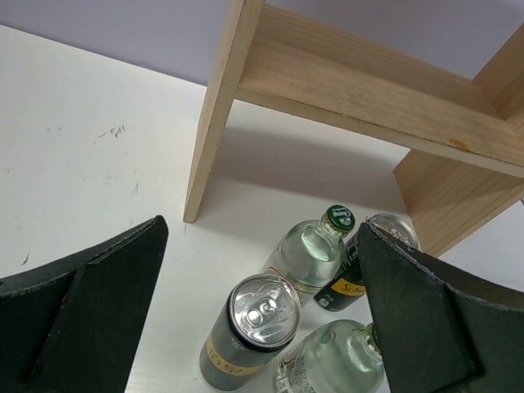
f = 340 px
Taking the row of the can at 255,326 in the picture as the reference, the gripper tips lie above it.
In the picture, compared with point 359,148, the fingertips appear lower.
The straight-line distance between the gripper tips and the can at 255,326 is 116mm.
